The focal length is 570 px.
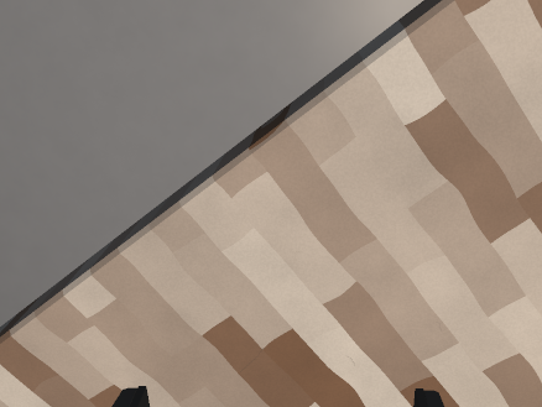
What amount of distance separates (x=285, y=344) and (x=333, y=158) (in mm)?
79

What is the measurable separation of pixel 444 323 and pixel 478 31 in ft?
0.345

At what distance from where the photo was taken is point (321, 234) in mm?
200

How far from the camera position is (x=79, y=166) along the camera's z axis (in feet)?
4.084

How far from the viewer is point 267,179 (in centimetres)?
19.5

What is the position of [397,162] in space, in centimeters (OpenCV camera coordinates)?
(4.2, -1.4, 18.7)

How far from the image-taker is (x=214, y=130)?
117.6 centimetres

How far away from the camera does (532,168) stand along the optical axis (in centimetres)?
18.2

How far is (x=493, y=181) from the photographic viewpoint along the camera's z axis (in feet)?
0.606

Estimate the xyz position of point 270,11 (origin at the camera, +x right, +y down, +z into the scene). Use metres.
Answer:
(0.000, -0.354, 1.073)

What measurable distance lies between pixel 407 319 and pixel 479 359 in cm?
3.4

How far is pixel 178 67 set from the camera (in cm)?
113.5

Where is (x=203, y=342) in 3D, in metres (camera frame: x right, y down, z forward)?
(-0.027, 0.055, 0.225)

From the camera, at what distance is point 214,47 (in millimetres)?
1111

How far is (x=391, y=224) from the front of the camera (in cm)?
19.5
